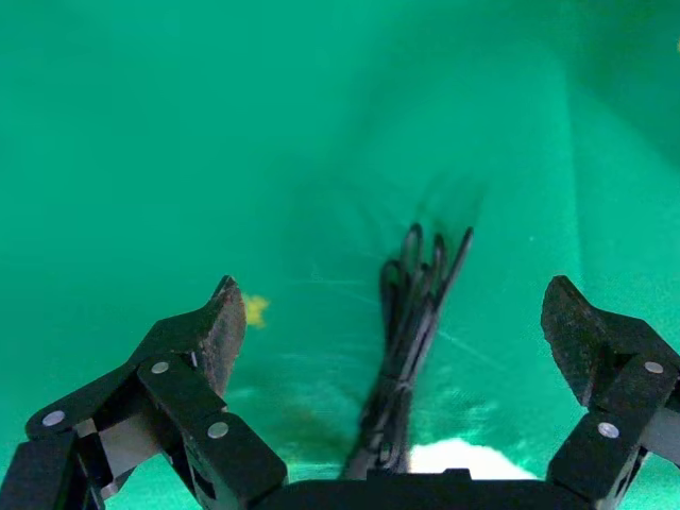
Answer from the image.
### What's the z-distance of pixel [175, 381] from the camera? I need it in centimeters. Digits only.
9.6

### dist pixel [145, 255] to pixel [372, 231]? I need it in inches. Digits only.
4.0

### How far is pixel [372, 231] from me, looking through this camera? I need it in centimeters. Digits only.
21.8

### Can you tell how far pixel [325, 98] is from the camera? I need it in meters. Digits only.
0.226

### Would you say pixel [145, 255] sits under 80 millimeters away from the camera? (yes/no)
No.

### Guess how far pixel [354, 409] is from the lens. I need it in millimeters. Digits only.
204

